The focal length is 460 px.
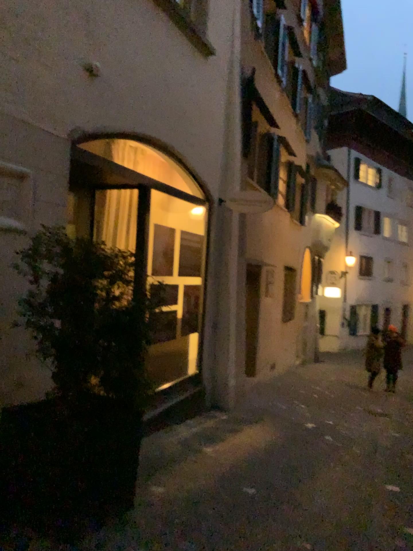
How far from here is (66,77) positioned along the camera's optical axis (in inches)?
124

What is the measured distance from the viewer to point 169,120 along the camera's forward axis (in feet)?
14.9

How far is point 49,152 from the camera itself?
3.02 m

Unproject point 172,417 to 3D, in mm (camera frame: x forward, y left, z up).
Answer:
(4941, 362, -1593)

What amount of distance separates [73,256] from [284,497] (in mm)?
2291

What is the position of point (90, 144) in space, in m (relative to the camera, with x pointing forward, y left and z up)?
(3.46, 0.87, 0.95)

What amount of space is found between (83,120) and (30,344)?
5.33ft

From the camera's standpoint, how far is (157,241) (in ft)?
15.5

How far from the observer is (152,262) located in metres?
4.68

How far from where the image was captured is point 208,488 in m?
3.25

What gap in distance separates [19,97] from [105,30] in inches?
45.2

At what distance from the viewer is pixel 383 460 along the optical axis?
4.57m

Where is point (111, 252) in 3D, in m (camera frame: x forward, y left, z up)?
(2.78, 0.57, 0.11)

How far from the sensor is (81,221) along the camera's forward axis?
4.42 meters

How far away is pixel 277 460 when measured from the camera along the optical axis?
4094 millimetres

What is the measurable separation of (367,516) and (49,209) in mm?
3025

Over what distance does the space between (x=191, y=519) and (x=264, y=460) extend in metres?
1.40
